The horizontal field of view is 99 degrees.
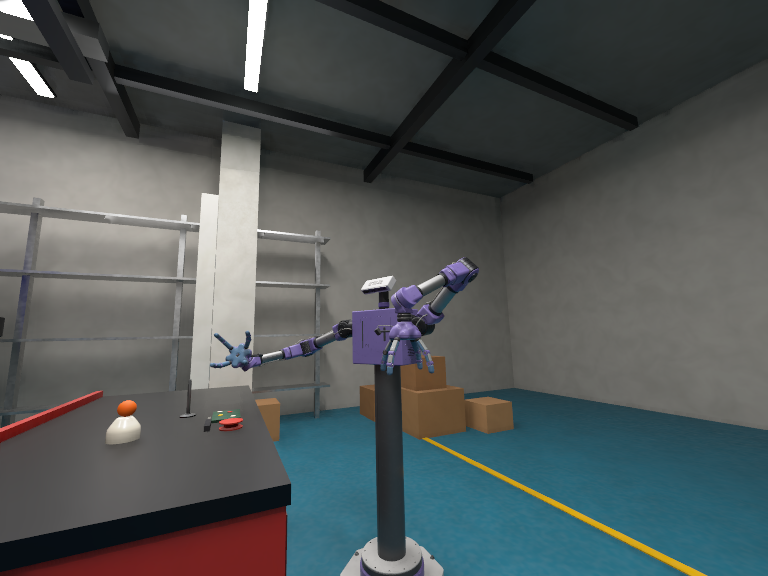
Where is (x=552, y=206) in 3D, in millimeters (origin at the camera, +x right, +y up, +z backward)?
(3591, 1737, -6976)

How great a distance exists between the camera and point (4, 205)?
12.724ft

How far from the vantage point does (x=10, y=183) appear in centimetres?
444.6

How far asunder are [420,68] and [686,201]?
14.425ft

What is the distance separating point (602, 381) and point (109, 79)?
28.135ft

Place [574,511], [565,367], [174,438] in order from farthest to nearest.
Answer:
[565,367], [574,511], [174,438]

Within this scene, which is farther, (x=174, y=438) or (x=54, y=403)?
(x=54, y=403)

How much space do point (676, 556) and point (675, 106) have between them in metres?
6.122

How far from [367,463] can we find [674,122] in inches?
260.82

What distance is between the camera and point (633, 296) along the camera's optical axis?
550.0 cm

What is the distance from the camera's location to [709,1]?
136.74 inches

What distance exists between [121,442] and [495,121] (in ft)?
19.646

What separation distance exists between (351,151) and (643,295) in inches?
220.57

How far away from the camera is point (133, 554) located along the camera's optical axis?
27.28 inches

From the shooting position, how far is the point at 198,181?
5443 millimetres

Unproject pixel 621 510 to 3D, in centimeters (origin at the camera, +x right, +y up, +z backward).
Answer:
(169.1, -158.4, -233.1)

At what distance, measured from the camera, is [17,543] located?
618 mm

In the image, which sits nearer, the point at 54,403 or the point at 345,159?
the point at 54,403

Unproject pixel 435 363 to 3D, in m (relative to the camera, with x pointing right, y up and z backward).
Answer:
(0.699, -1.025, -4.442)

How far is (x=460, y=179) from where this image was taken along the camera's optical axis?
288.55 inches

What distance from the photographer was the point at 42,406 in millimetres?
3904

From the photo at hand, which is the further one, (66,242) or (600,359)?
(600,359)

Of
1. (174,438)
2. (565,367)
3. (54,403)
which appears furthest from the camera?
(565,367)
